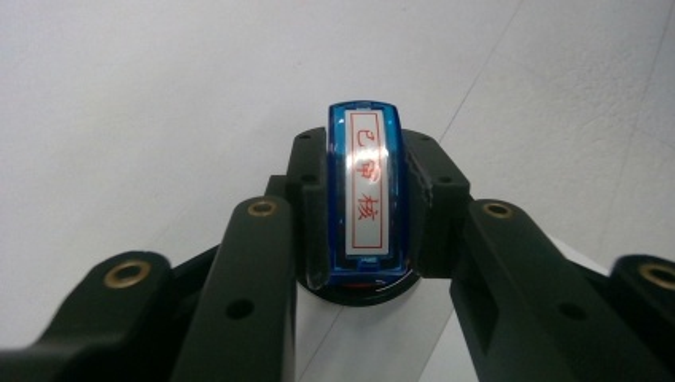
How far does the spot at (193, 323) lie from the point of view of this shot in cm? about 5.1 cm
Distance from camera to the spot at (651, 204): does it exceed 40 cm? no
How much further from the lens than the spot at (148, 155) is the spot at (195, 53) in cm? about 2.5 cm
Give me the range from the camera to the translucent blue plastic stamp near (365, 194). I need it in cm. about 9.8 cm
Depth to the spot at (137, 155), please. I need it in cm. about 15.4 cm
